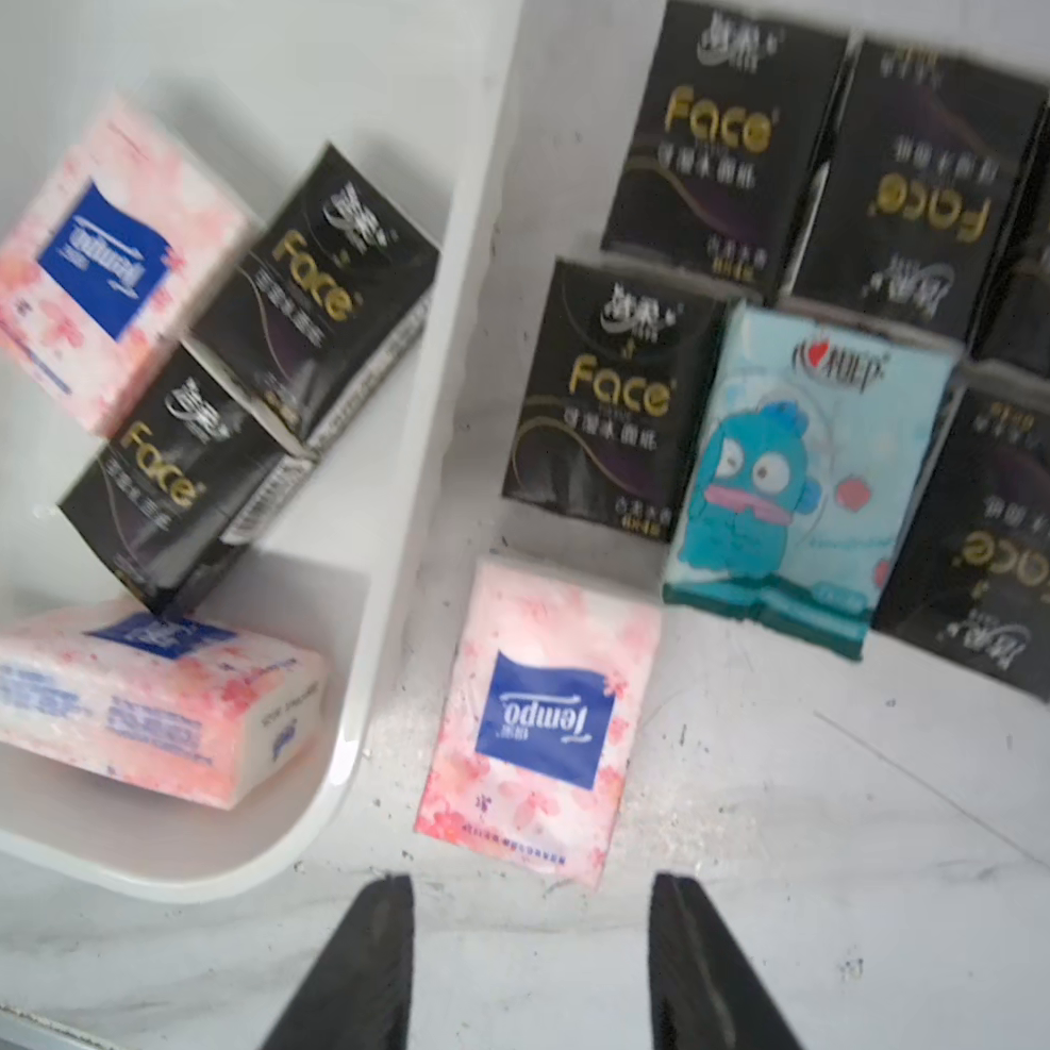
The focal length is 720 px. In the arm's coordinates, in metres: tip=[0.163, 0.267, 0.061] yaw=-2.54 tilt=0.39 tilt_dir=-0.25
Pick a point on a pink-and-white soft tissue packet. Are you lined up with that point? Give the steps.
Pink-and-white soft tissue packet: pixel (553, 646)
Going straight down, the gripper lands at: (596, 757)
Gap right in the picture: about -0.011 m
Gap up in the picture: about 0.018 m
Picture right, in the arm's axes = (cos(yaw), sin(yaw)) = (cos(-2.54), sin(-2.54)) = (-0.824, -0.566)
Picture up, in the arm's axes = (-sin(yaw), cos(yaw)) = (0.566, -0.824)
Move = gap right * picture right + gap up * picture up = -0.011 * (-0.824, -0.566) + 0.018 * (0.566, -0.824) = (0.019, -0.009) m
Goal = tip + move = (0.163, 0.267) + (0.019, -0.009) = (0.182, 0.258) m
Length of the move = sqrt(0.019^2 + (-0.009)^2) = 0.021 m
Lined up (within 0.02 m)? 0.021 >= 0.02, so no
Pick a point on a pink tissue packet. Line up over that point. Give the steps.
Pink tissue packet: pixel (100, 278)
Going straight down, the gripper lands at: (596, 757)
Gap right in the picture: about -0.121 m
Gap up in the picture: about 0.088 m
Picture right, in the arm's axes = (cos(yaw), sin(yaw)) = (cos(-2.54), sin(-2.54)) = (-0.824, -0.566)
Picture up, in the arm's axes = (-sin(yaw), cos(yaw)) = (0.566, -0.824)
Move = gap right * picture right + gap up * picture up = -0.121 * (-0.824, -0.566) + 0.088 * (0.566, -0.824) = (0.150, -0.004) m
Goal = tip + move = (0.163, 0.267) + (0.150, -0.004) = (0.313, 0.263) m
Length of the move = sqrt(0.150^2 + (-0.004)^2) = 0.150 m
Lined up before the move (within 0.02 m)? 0.150 >= 0.02, so no
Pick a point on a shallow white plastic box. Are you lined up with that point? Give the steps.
Shallow white plastic box: pixel (298, 7)
Going straight down, the gripper lands at: (596, 757)
Gap right in the picture: about -0.083 m
Gap up in the picture: about 0.148 m
Picture right, in the arm's axes = (cos(yaw), sin(yaw)) = (cos(-2.54), sin(-2.54)) = (-0.824, -0.566)
Picture up, in the arm's axes = (-sin(yaw), cos(yaw)) = (0.566, -0.824)
Move = gap right * picture right + gap up * picture up = -0.083 * (-0.824, -0.566) + 0.148 * (0.566, -0.824) = (0.152, -0.075) m
Goal = tip + move = (0.163, 0.267) + (0.152, -0.075) = (0.315, 0.192) m
Length of the move = sqrt(0.152^2 + (-0.075)^2) = 0.169 m
Lined up (within 0.02 m)? 0.169 >= 0.02, so no
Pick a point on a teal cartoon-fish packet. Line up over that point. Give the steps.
Teal cartoon-fish packet: pixel (823, 406)
Going straight down, the gripper lands at: (596, 757)
Gap right in the picture: about 0.038 m
Gap up in the picture: about 0.062 m
Picture right, in the arm's axes = (cos(yaw), sin(yaw)) = (cos(-2.54), sin(-2.54)) = (-0.824, -0.566)
Picture up, in the arm's axes = (-sin(yaw), cos(yaw)) = (0.566, -0.824)
Move = gap right * picture right + gap up * picture up = 0.038 * (-0.824, -0.566) + 0.062 * (0.566, -0.824) = (0.004, -0.073) m
Goal = tip + move = (0.163, 0.267) + (0.004, -0.073) = (0.167, 0.194) m
Length of the move = sqrt(0.004^2 + (-0.073)^2) = 0.073 m
Lined up before the move (within 0.02 m)? 0.073 >= 0.02, so no
